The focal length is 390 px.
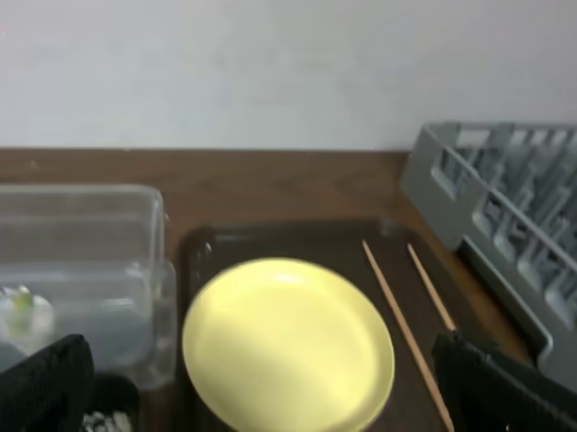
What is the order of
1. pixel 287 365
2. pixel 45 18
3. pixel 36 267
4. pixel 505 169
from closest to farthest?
1. pixel 287 365
2. pixel 36 267
3. pixel 45 18
4. pixel 505 169

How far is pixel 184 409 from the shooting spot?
29.8cm

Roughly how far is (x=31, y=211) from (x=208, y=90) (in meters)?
0.301

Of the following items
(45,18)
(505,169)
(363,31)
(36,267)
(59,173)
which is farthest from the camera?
(505,169)

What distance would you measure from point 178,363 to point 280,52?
1.377ft

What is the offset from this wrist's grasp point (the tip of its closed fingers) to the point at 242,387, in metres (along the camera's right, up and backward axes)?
(-0.031, -0.107, -0.223)

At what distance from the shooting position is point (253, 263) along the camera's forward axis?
0.406m

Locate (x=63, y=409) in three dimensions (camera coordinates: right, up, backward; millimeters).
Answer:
(-50, -43, -82)

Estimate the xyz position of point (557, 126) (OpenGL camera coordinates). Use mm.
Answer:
(408, 137, -621)

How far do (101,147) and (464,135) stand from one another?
53.6 cm

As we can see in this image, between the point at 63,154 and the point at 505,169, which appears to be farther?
the point at 505,169

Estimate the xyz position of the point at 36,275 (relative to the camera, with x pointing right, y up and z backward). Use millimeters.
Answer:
(-247, -58, -364)

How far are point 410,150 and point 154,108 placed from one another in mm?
429

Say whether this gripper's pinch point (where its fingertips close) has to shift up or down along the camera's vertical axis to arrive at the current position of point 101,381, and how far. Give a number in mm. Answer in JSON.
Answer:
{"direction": "down", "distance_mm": 86}

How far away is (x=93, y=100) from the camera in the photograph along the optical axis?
0.523m

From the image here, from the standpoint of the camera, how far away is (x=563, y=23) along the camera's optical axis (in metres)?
0.604

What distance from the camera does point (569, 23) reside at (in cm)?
60.6

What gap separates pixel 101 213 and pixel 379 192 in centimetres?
38.6

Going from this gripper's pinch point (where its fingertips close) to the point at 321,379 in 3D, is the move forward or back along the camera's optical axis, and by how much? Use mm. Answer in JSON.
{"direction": "forward", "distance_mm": 241}

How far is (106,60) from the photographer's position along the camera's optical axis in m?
0.495

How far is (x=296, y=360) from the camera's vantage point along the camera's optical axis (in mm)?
347

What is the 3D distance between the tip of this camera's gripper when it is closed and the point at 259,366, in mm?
260

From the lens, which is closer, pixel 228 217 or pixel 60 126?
pixel 228 217

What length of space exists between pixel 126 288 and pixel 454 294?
1.120 feet

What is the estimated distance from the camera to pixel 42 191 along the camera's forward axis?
12.90 inches

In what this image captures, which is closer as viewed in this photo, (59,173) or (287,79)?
(59,173)

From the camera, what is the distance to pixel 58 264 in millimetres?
377
